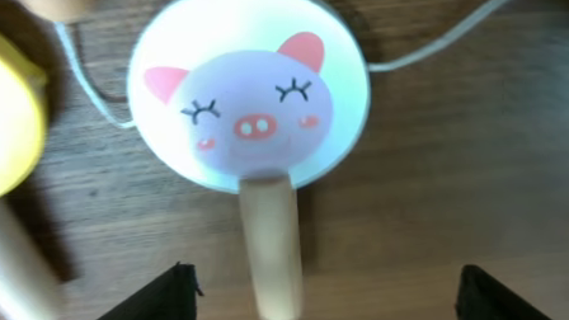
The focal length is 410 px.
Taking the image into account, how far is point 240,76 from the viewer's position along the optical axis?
0.09 meters

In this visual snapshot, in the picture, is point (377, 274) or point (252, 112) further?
point (377, 274)

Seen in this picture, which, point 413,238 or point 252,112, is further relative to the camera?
point 413,238

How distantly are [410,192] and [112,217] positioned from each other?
8.8cm

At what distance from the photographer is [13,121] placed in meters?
0.09

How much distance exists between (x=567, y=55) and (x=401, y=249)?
80 millimetres

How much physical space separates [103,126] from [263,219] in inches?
1.76

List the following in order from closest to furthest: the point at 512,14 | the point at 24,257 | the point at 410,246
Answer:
the point at 512,14 → the point at 24,257 → the point at 410,246

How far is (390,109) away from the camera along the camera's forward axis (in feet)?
0.34

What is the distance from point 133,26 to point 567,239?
0.16 meters

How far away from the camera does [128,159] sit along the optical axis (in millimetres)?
111

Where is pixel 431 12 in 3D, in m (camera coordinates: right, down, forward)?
(0.032, -0.033, 0.086)

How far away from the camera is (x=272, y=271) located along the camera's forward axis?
4.65 inches

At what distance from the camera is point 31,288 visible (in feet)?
0.41

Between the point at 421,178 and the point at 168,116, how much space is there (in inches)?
2.86

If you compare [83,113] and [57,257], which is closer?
[83,113]

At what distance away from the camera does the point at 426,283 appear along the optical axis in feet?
0.51

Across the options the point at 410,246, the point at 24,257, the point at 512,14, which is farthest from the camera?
the point at 410,246

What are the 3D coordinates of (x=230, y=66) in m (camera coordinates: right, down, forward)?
(-0.011, -0.019, 0.084)

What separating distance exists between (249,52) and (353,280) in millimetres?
101

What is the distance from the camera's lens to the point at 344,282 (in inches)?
6.00

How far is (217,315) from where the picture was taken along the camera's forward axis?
0.534 feet

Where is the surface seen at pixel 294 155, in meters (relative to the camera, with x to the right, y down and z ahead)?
(0.003, -0.001, 0.098)
